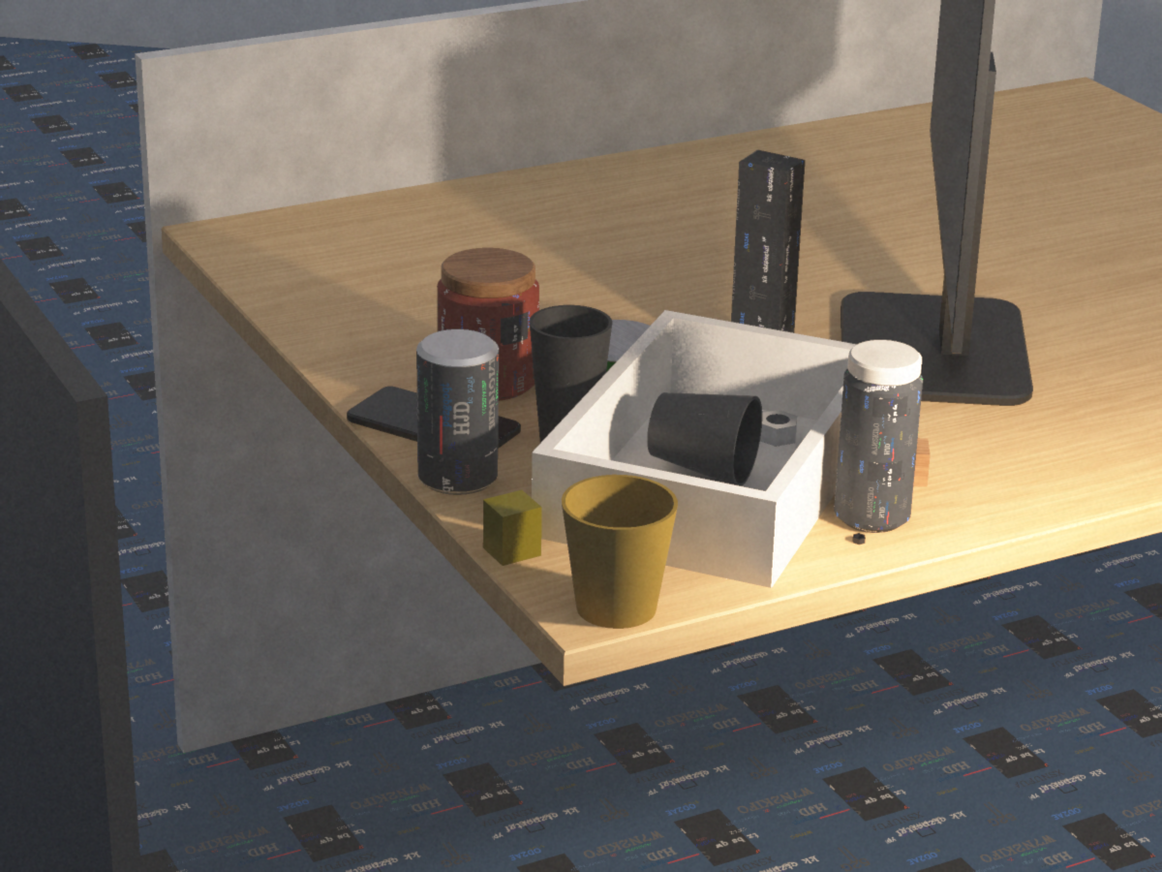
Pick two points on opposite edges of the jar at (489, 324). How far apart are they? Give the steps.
True span: about 8.1 cm
Endpoints: (437, 324), (529, 324)
Span in the image = 529 - 437 = 92 px
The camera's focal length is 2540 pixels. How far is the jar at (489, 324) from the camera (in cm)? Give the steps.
Depth = focal length * true span / span in the image = 2540 * 8.1 / 92 = 223.6 cm
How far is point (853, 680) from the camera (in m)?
3.02
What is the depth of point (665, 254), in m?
2.54
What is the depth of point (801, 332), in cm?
237.6
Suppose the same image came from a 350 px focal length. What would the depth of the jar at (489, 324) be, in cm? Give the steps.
Depth = focal length * true span / span in the image = 350 * 8.1 / 92 = 30.8 cm
